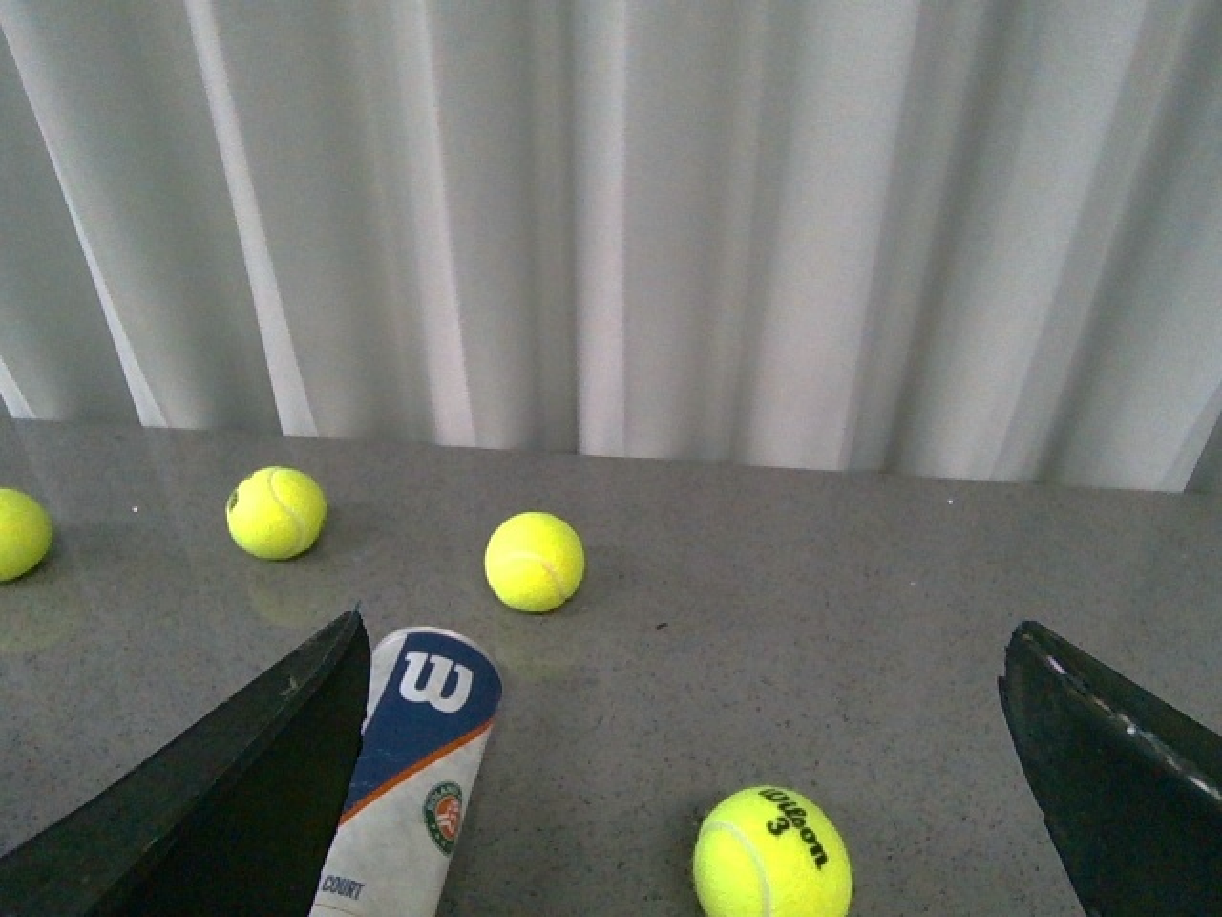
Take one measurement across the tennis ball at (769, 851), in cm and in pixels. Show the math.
True size ≈ 6.6 cm
Edge pixels: (694, 851), (846, 851)
Size in the image = 846 − 694 = 152 px
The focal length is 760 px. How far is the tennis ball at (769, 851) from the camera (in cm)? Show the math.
Depth = focal length × true size / size in the image = 760 × 6.6 / 152 = 33.0 cm
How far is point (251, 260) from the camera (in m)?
0.651
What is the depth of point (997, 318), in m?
0.649
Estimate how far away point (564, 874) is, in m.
0.369
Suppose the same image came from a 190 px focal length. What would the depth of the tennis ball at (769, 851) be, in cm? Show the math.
Depth = focal length × true size / size in the image = 190 × 6.6 / 152 = 8.2 cm
